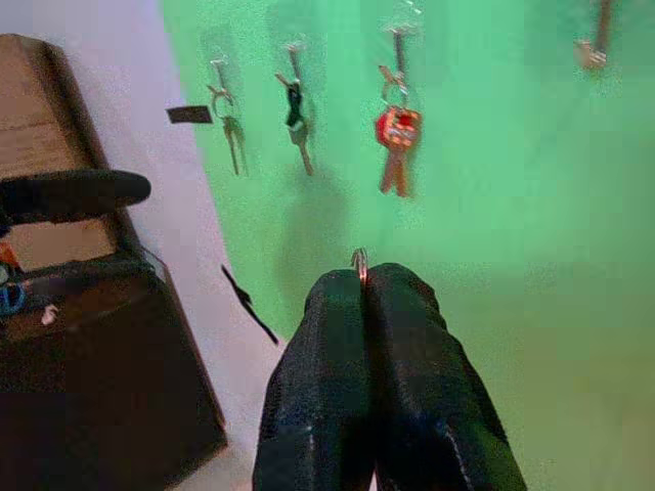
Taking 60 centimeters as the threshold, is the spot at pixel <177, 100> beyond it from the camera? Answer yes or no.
No.

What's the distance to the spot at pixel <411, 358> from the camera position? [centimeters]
Estimated at 6.6 centimeters.

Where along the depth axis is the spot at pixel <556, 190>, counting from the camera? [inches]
Roughly 6.6 inches.

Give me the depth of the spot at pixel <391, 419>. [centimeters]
About 6.0 centimeters from the camera.

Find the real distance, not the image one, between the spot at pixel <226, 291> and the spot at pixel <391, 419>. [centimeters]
Around 48.9 centimeters.

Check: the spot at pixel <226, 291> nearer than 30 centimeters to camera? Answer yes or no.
No.

